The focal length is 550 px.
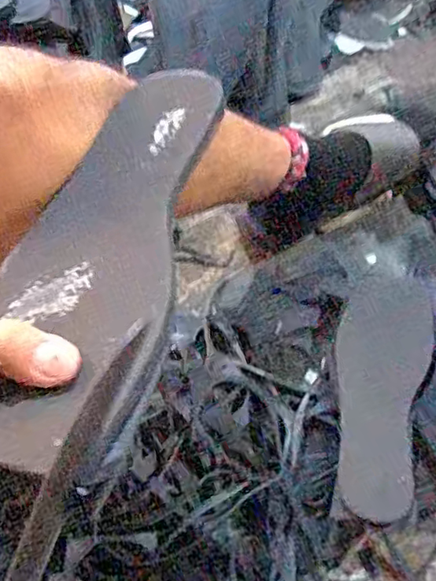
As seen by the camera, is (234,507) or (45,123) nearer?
(45,123)

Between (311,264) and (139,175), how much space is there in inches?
16.00

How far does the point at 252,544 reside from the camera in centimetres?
53.3

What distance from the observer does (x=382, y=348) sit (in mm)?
617

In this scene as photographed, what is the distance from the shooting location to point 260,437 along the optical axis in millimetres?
567

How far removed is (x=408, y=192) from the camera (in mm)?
675

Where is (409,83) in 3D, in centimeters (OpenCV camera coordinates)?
(24.4, -26.8, 73.1)

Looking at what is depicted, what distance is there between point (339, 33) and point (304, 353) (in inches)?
17.62

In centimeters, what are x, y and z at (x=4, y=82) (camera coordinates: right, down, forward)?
(-10.6, -10.4, 25.7)

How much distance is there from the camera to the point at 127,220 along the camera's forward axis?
262 millimetres

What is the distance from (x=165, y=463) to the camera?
0.525 metres

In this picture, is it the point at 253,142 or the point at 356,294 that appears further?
the point at 356,294

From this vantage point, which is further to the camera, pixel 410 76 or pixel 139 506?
pixel 410 76

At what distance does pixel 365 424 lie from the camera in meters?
0.586

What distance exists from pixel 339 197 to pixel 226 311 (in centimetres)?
19.9

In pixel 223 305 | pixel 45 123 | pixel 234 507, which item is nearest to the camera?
pixel 45 123

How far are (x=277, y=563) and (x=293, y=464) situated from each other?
0.288 feet

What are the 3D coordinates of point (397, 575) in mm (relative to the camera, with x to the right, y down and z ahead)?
(167, 268, 576)

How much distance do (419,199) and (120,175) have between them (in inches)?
19.18

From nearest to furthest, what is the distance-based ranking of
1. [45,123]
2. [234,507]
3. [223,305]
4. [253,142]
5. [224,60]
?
[45,123], [253,142], [234,507], [223,305], [224,60]

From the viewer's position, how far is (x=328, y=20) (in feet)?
2.460

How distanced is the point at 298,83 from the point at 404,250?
0.838 ft

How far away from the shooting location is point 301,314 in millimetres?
633
